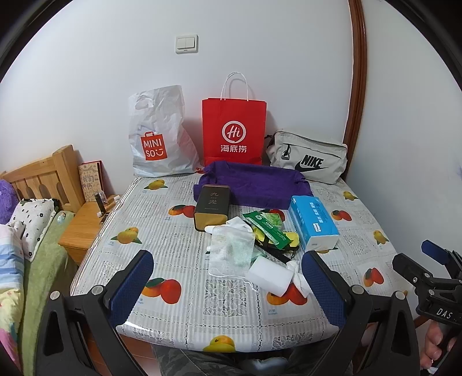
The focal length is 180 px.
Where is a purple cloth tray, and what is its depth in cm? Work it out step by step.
Pixel: (267, 187)
Endpoints: (199, 180), (311, 191)
Size in pixels = sqrt((311 - 199)^2 + (191 - 180)^2) = 113 px
True size ≈ 36.6 cm
Distance = focal length * true size / size in pixels = 180 * 36.6 / 113 = 58.3 cm
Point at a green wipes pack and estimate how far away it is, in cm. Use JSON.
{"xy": [255, 218], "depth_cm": 42.4}
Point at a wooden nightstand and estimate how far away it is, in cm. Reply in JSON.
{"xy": [82, 230], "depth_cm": 60.1}
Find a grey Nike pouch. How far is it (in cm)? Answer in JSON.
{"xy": [321, 161], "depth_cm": 62.7}
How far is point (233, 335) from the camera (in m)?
0.235
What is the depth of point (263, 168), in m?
0.667
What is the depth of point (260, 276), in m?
0.300
